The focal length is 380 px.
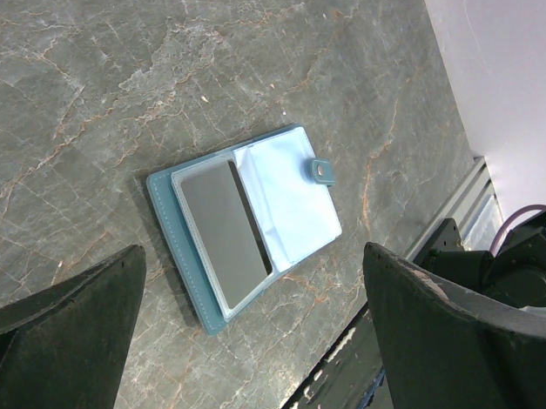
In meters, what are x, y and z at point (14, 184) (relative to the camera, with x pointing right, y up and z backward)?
(-0.126, 0.010, -0.177)

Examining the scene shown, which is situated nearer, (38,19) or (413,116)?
(38,19)

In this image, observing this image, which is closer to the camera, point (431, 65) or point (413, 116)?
point (413, 116)

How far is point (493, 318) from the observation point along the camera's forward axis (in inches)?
2.99

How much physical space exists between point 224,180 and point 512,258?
28.5cm

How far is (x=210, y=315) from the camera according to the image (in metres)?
0.225

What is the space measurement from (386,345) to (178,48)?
8.78 inches

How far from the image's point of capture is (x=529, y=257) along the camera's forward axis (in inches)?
13.66

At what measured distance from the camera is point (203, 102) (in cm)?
26.1

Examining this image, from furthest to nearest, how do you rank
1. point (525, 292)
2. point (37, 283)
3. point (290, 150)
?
1. point (525, 292)
2. point (290, 150)
3. point (37, 283)

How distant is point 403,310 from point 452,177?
495 mm

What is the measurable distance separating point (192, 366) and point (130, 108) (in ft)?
0.533

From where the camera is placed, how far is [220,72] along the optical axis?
275 mm

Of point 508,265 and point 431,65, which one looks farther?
point 431,65

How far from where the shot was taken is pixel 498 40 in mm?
564

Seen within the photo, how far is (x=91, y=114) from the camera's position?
0.206m

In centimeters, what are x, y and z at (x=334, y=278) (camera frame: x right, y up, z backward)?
(5.4, -6.5, -33.6)

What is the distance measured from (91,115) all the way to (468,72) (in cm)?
58.8

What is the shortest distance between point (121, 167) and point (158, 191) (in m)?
0.027

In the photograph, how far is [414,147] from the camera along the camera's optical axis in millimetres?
477

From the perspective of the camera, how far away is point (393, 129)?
445 mm

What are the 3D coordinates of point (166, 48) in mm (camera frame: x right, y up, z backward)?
(-71, 103, -246)

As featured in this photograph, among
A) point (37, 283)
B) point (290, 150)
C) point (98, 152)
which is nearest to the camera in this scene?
point (37, 283)
